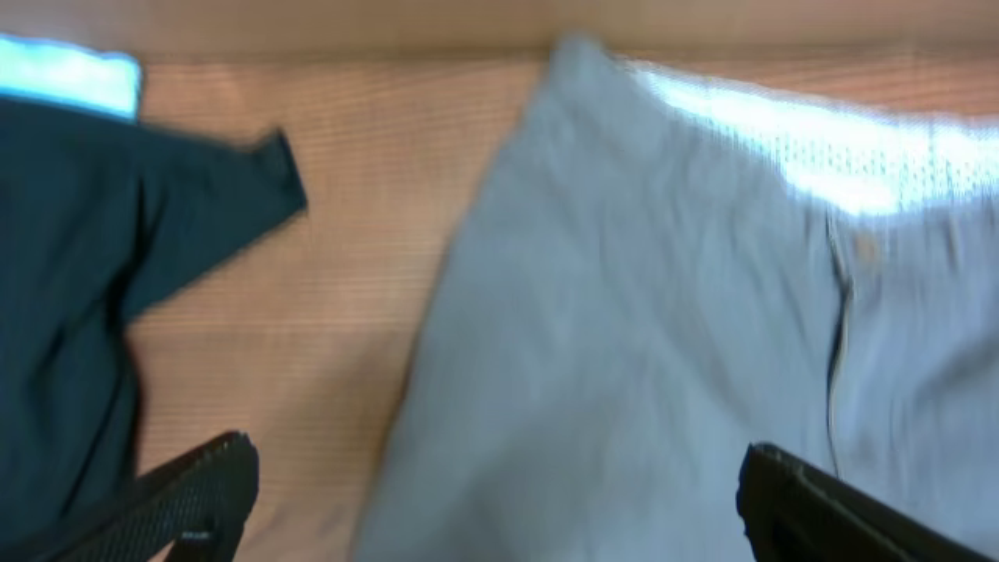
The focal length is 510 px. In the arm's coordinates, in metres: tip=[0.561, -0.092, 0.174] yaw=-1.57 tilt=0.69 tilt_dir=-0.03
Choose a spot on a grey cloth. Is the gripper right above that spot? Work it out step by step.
Grey cloth: at (678, 317)
Going straight down, the gripper lands at: (491, 423)
Error right in the picture ≈ 0.102 m
Error up in the picture ≈ 0.057 m
Picture right, in the arm's axes = (cos(yaw), sin(yaw)) = (cos(-1.57), sin(-1.57)) = (0.001, -1.000)
Picture up, in the arm's axes = (-sin(yaw), cos(yaw)) = (1.000, 0.001)
Move = error right × picture right + error up × picture up = 0.102 × (0.001, -1.000) + 0.057 × (1.000, 0.001) = (0.057, -0.102) m
Goal = tip + move = (0.561, -0.092) + (0.057, -0.102) = (0.618, -0.194) m
Length of the move = √(0.057² + (-0.102)²) = 0.117 m
Lined up (within 0.02 m)? 0.117 ≥ 0.02, so no
